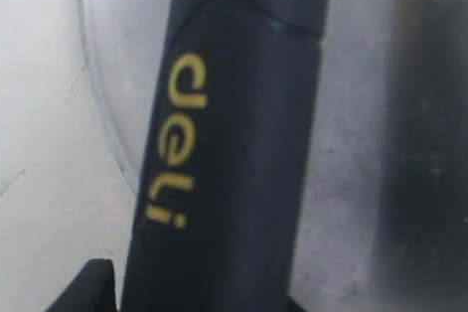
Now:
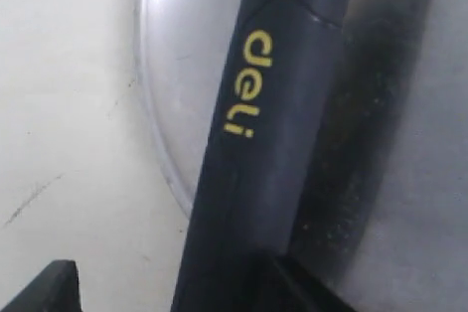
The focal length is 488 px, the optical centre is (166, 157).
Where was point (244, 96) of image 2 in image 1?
moved
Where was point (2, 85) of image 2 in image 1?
out of view
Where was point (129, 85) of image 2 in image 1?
[83, 69]
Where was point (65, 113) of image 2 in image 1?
[23, 104]
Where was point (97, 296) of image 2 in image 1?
hidden
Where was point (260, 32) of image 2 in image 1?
moved
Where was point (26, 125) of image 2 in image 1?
out of view
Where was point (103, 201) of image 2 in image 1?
[66, 194]
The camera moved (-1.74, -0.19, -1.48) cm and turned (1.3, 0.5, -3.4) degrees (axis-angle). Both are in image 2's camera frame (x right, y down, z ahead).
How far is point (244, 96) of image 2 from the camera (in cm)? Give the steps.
Same point in image 1: it moved, so can't triangulate
Depth by eye ≈ 11.9 cm
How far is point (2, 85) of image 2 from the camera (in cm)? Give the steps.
Same point in image 1: out of view, so can't triangulate
Depth by eye ≈ 30.1 cm
